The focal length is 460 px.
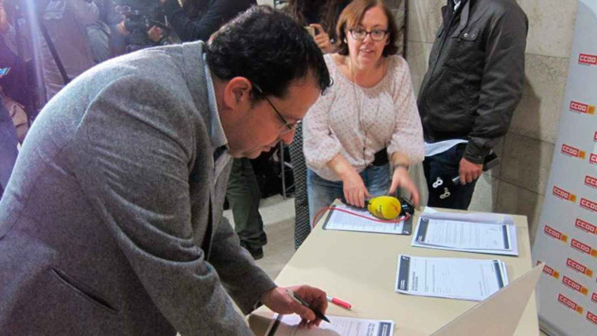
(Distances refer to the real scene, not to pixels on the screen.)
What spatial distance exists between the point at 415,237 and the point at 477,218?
0.25m

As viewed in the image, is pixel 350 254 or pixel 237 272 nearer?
pixel 237 272

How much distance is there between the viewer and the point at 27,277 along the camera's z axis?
73cm

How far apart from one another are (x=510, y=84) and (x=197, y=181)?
1544 mm

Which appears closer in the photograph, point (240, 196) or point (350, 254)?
point (350, 254)

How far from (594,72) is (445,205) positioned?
0.80m

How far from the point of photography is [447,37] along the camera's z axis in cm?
207

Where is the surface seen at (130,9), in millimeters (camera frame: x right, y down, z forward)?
(-983, -926, 2713)

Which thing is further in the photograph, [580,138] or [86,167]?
[580,138]

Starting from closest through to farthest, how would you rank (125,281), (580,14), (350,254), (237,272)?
(125,281), (237,272), (350,254), (580,14)

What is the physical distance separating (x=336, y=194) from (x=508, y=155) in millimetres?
1033

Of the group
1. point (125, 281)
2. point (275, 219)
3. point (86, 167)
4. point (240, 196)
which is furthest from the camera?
point (275, 219)

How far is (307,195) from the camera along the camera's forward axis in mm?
2199

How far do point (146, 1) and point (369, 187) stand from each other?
1.88 meters

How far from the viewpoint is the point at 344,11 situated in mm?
1706

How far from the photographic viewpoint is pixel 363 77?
1.71 meters

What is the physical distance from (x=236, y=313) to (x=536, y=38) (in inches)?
76.1

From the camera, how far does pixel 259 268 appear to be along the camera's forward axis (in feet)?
3.56

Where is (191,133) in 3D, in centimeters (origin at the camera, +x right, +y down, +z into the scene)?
(-16, -5, 70)

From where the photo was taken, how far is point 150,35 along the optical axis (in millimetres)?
2705

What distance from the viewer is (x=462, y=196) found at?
6.95 feet

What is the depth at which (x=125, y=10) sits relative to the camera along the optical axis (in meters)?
2.72

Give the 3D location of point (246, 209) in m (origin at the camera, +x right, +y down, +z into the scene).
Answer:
(-0.30, 0.24, 2.70)
